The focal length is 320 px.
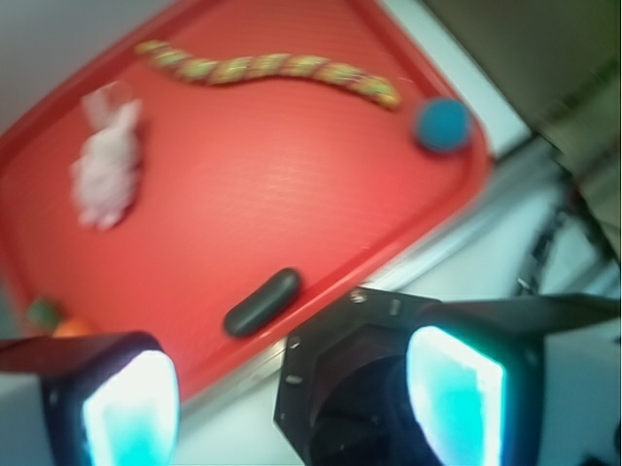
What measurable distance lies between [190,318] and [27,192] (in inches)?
8.16

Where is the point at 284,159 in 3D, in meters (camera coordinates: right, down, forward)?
(-0.009, -0.066, 0.272)

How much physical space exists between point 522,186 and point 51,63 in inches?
16.68

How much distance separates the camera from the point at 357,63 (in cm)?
27.6

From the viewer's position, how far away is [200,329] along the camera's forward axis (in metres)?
0.262

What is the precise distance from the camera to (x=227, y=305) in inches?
10.34

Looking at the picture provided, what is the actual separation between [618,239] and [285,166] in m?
0.281

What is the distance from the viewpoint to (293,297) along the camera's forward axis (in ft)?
0.791

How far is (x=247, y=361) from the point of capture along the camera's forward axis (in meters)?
0.245

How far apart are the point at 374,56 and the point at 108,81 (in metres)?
0.251

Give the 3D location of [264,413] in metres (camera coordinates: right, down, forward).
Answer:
(-0.025, 0.142, 0.255)

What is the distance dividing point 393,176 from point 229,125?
14.7 centimetres

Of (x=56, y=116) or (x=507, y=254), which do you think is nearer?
(x=507, y=254)

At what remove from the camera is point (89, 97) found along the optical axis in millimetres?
295

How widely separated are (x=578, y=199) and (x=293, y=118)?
0.238 m

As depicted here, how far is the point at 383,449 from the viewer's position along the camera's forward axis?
167mm

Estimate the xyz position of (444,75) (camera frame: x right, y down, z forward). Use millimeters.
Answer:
(132, -144, 274)

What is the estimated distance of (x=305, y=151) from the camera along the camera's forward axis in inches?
10.66

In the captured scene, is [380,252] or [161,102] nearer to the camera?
[380,252]

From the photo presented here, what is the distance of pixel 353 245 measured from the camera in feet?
0.850
